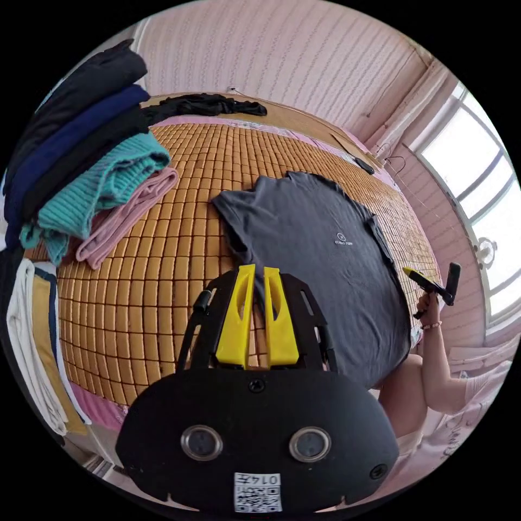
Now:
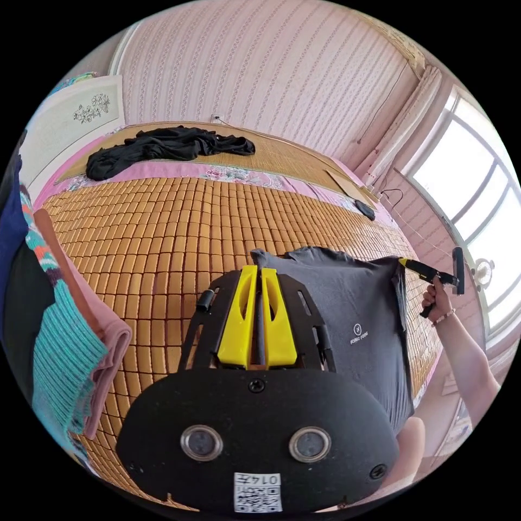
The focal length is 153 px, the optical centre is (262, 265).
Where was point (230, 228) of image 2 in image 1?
[246, 149]
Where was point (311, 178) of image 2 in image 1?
[314, 135]
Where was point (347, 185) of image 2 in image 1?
[350, 148]
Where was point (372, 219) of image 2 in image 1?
[370, 173]
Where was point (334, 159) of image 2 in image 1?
[343, 129]
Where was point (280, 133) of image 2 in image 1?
[292, 103]
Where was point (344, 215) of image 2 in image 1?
[341, 162]
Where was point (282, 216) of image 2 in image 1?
[285, 149]
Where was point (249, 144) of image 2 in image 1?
[262, 107]
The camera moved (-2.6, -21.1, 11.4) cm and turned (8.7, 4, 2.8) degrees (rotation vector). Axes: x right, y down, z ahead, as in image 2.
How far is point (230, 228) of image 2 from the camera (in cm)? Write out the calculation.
In image 1: (246, 149)
Lens distortion: too large to triangulate
Depth by eye: about 31.9 cm
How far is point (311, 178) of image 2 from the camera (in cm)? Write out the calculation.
In image 1: (314, 135)
Lens distortion: too large to triangulate
Depth by eye: about 65.0 cm
